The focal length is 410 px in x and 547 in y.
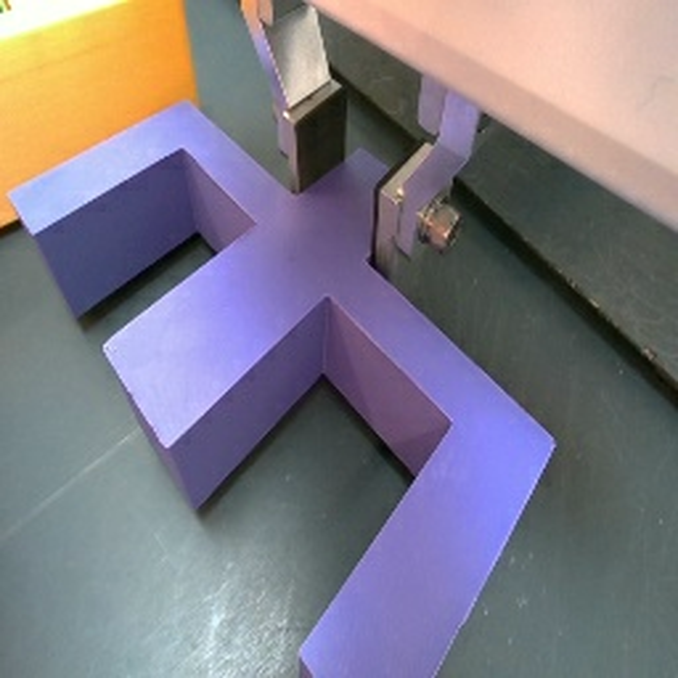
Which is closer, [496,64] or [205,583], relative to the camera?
[496,64]

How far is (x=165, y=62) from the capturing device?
0.584 feet

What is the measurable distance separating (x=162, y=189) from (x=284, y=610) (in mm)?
116

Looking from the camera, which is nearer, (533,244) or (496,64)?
(496,64)

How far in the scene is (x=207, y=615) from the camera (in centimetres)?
11.3

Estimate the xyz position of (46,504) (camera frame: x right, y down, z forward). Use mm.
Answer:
(-86, 38, 123)

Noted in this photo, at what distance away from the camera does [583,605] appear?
0.390 ft

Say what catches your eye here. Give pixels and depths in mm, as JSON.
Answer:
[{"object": "flat matte purple-indigo cross-shaped block", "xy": [292, 348], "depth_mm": 120}]

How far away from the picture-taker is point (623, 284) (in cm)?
15.4

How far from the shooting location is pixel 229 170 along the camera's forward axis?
146 millimetres

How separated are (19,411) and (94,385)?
2.3 centimetres

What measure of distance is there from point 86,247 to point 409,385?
0.371 ft

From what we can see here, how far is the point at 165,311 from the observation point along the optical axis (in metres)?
0.12

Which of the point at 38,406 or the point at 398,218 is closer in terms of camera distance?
the point at 398,218

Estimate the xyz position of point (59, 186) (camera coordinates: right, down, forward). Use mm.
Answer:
(-90, -38, 136)

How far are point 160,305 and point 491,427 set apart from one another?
9.2 centimetres

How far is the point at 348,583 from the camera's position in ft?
0.28

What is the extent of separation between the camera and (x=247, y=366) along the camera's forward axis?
0.11 meters
